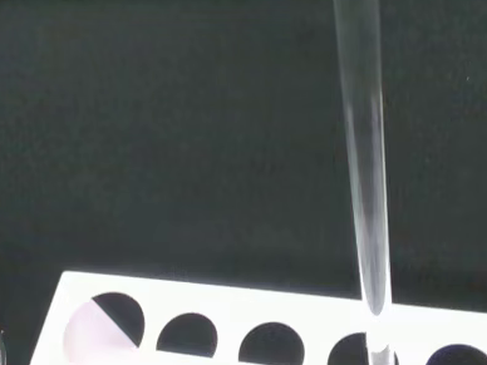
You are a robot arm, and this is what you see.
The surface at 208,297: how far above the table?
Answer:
96 millimetres.
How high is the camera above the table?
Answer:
331 millimetres.
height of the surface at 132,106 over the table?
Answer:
0 millimetres.
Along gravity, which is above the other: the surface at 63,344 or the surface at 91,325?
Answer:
The surface at 63,344.
